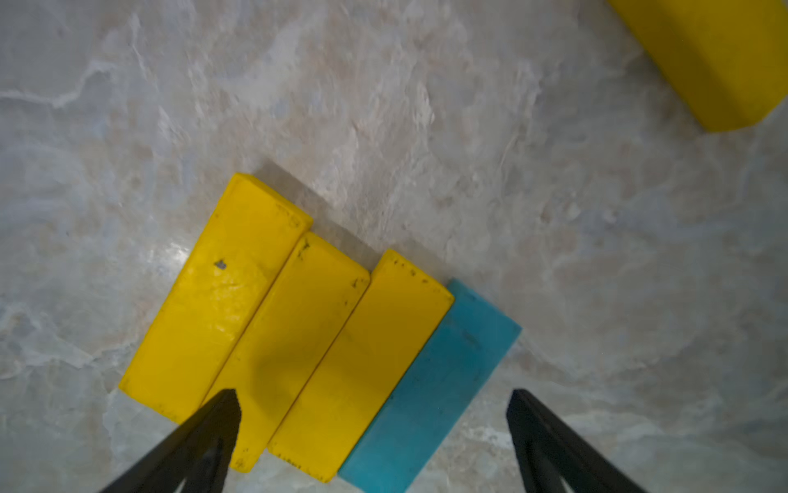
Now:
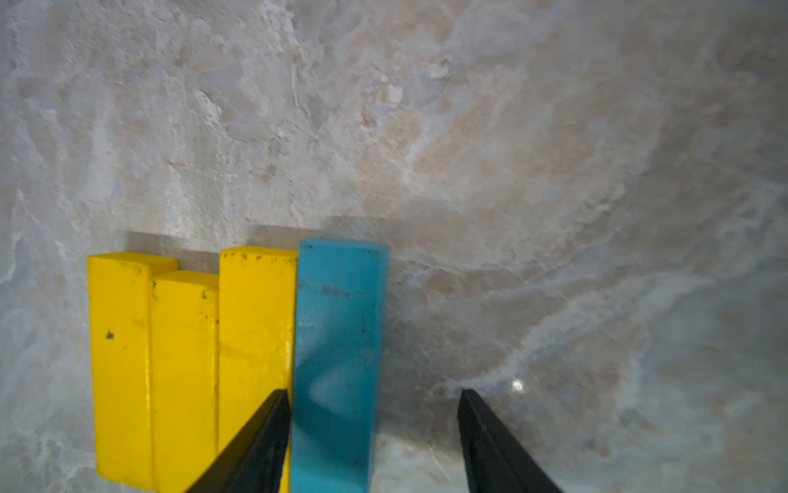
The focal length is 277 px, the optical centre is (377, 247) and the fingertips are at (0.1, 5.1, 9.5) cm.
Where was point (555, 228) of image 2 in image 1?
[611, 362]
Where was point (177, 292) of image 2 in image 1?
[329, 267]
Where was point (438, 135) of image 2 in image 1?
[582, 260]
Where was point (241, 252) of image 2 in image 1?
[410, 266]
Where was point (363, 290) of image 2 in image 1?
[492, 350]
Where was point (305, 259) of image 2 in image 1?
[462, 305]
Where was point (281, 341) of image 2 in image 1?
[403, 355]
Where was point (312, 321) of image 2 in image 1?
[440, 353]
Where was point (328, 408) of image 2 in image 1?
[411, 421]
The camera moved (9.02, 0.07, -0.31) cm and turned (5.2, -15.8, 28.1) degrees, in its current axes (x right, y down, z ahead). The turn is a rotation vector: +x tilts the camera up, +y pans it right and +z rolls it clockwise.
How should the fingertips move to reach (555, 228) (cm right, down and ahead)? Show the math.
In image 1: (611, 362)
Lens distortion: small
With the camera's turn undone = (611, 362) rotated by (-5.2, 15.8, -28.1) degrees = (850, 240)
Disparity in x = 850 − 555 = 295 px
Pixels from centre = 850 − 377 = 473 px
Depth = (focal length × move right − pixels from centre × move ahead) / disparity = (277 × 9.02 − 473 × (-0.31)) / 295 = (2498.54 − (-146.63)) / 295 = 2645.17 / 295 = 9.0 cm
Right of the camera = (x − centre x) × depth / focal length = (555 − 377) × 9.0 / 277 = 5.8 cm
Down from the camera = (y − centre y) × depth / focal length = (228 − 247) × 9.0 / 277 = -0.6 cm
Offset = (right, down, depth) − fingertips = (5.8, -0.6, 9.0) − (0.1, 5.1, 9.5) = (5.7, -5.7, -0.5) cm
Between the fingers? no
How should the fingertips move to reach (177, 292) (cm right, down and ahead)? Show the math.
In image 1: (329, 267)
Lens distortion: small
With the camera's turn undone = (329, 267) rotated by (-5.2, 15.8, -28.1) degrees = (424, 294)
Disparity in x = 424 − 177 = 247 px
Pixels from centre = 424 − 377 = 47 px
Depth = (focal length × move right − pixels from centre × move ahead) / disparity = (277 × 9.02 − 47 × (-0.31)) / 247 = (2498.54 − (-14.57)) / 247 = 2513.11 / 247 = 10.2 cm
Right of the camera = (x − centre x) × depth / focal length = (177 − 377) × 10.2 / 277 = -7.4 cm
Down from the camera = (y − centre y) × depth / focal length = (292 − 247) × 10.2 / 277 = 1.7 cm
Offset = (right, down, depth) − fingertips = (-7.4, 1.7, 10.2) − (0.1, 5.1, 9.5) = (-7.5, -3.4, 0.7) cm
Between the fingers? no
